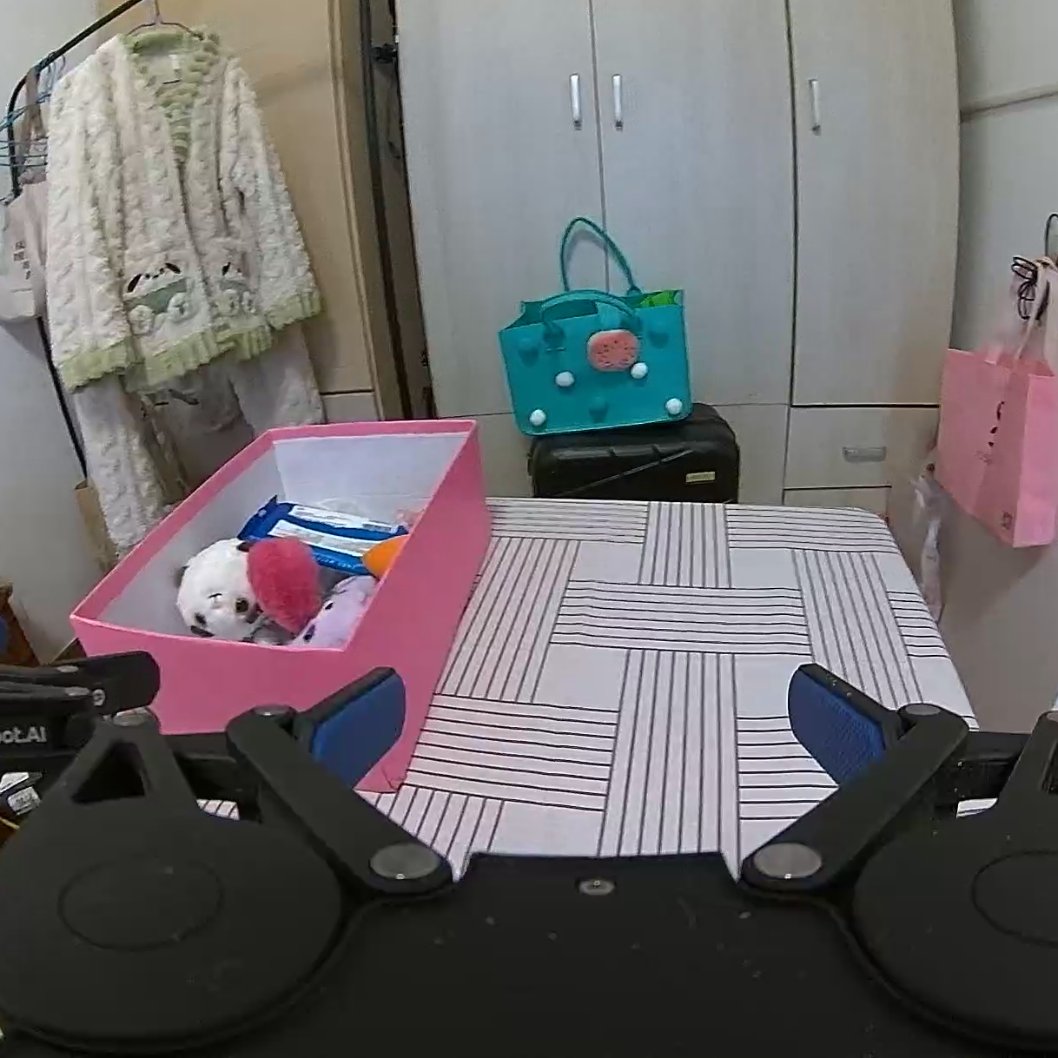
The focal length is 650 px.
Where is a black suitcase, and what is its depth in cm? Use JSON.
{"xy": [635, 453], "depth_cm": 106.9}
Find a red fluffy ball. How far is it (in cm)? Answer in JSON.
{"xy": [283, 578], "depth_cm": 38.2}
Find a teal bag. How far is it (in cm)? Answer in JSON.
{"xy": [594, 365], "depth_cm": 101.2}
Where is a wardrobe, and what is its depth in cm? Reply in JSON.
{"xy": [691, 147], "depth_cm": 100.9}
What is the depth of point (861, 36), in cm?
86.6
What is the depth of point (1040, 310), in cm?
78.0
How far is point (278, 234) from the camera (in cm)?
105.5
